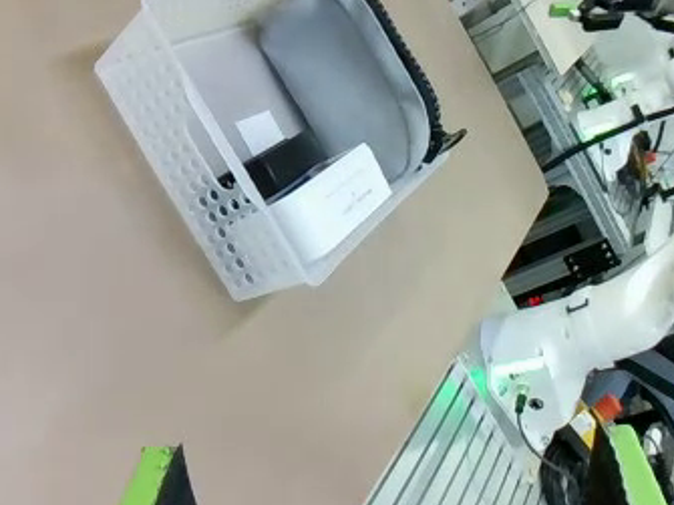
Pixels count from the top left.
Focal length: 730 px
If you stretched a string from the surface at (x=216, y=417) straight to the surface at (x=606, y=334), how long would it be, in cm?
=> Somewhere around 65.4 centimeters.
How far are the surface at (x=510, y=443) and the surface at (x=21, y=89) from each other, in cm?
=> My estimate is 83.8 centimeters.
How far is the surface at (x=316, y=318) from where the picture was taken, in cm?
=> I'd estimate 56.2 centimeters.
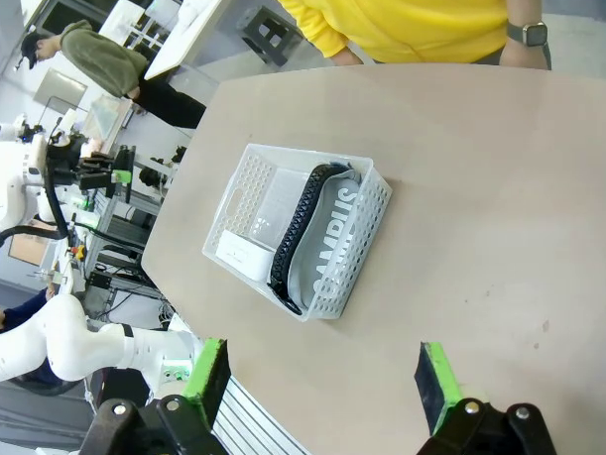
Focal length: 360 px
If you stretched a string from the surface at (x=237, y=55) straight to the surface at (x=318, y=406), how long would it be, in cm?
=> Somewhere around 338.3 centimeters.
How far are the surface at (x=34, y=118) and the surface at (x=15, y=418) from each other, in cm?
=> My estimate is 439.0 centimeters.
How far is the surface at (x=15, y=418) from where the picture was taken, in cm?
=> I'd estimate 207.0 centimeters.
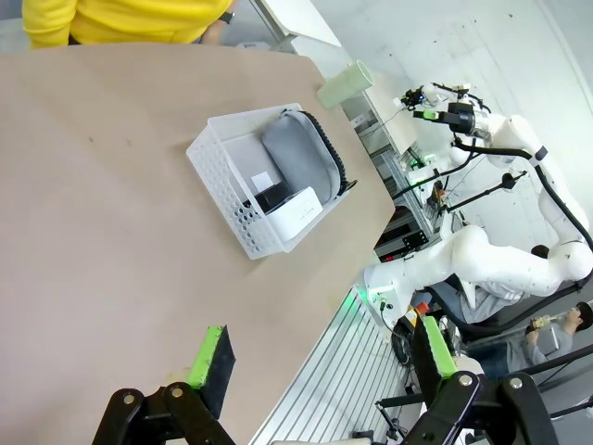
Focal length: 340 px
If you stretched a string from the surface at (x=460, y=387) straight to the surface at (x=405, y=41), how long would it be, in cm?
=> Somewhere around 277.6 centimeters.
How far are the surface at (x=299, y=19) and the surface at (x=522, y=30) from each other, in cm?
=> My estimate is 193.2 centimeters.
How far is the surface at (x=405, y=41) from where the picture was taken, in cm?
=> I'd estimate 226.8 centimeters.
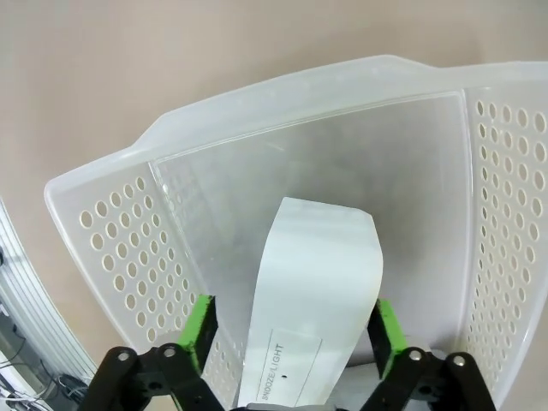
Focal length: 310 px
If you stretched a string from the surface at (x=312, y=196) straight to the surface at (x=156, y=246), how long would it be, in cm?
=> Somewhere around 9.6 centimeters.
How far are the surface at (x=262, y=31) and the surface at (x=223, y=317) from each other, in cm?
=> My estimate is 19.5 centimeters.
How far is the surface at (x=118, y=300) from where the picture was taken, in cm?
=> I'd estimate 14.0 centimeters.
